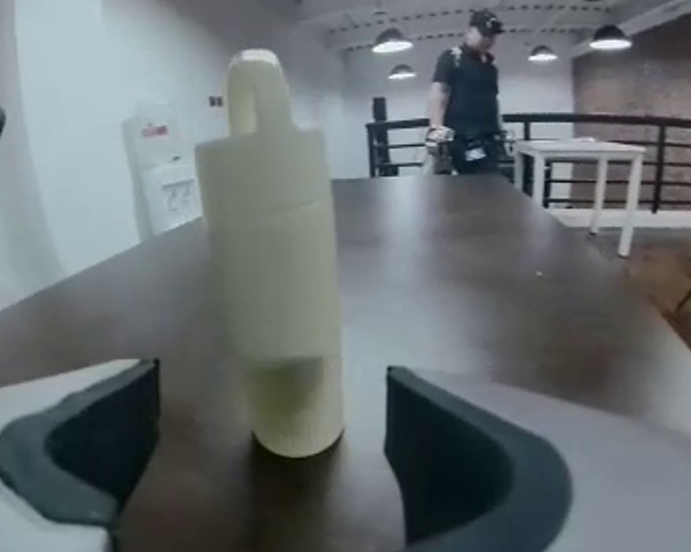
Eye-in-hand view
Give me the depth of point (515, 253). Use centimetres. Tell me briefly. Point (515, 253) has a depth from the camera of 40.8 cm.
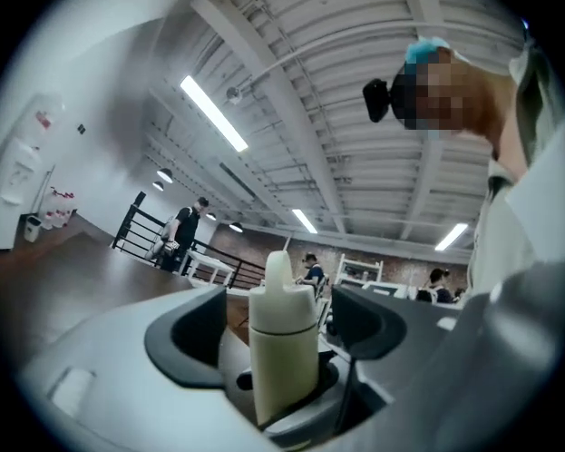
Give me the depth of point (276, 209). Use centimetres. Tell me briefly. Point (276, 209) has a depth from the camera of 390.0 cm.
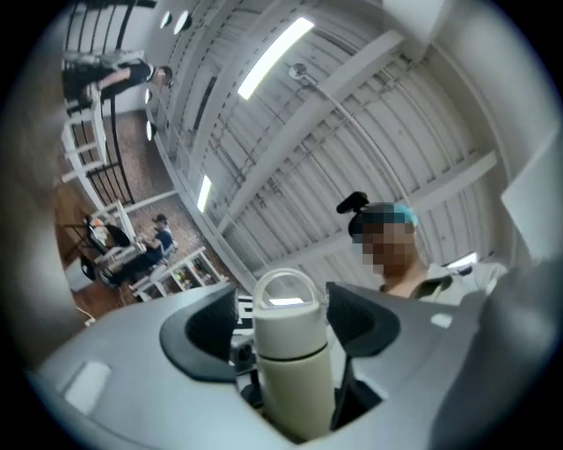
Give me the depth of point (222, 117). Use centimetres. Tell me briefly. Point (222, 117) has a depth from the camera of 215.7 cm.
